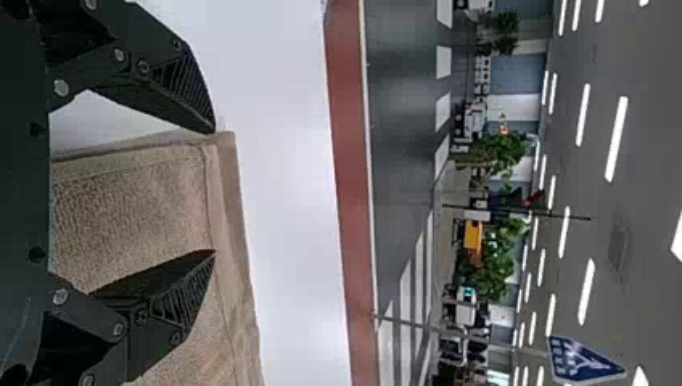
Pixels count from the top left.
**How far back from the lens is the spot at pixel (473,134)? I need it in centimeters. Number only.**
893

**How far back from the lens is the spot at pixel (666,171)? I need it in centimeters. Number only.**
367

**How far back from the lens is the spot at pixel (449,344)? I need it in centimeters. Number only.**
772

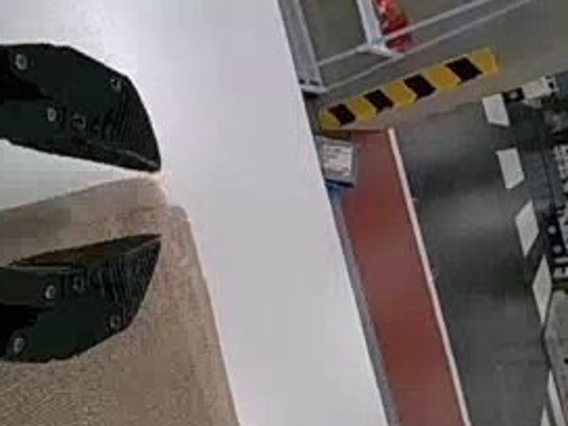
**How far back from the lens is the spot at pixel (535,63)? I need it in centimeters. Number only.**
182

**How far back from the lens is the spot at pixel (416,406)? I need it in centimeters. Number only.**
248

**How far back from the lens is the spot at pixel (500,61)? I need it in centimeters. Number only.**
167

